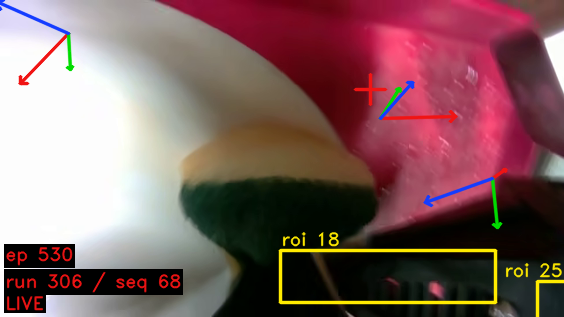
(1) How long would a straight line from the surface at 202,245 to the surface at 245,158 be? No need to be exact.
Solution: Just about 3 centimeters.
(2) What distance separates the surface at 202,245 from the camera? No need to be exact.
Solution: About 9 centimeters from the camera.
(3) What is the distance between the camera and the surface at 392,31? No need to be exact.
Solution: It's 12 centimeters away.
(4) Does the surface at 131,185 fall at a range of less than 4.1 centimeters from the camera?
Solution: no
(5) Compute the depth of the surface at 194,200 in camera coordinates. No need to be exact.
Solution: Approximately 9 centimeters.
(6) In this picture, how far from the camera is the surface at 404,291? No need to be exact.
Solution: Depth: 11 centimeters.
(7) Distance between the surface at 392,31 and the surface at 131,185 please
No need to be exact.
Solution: About 11 centimeters.
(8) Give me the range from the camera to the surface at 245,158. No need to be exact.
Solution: Maybe 9 centimeters.
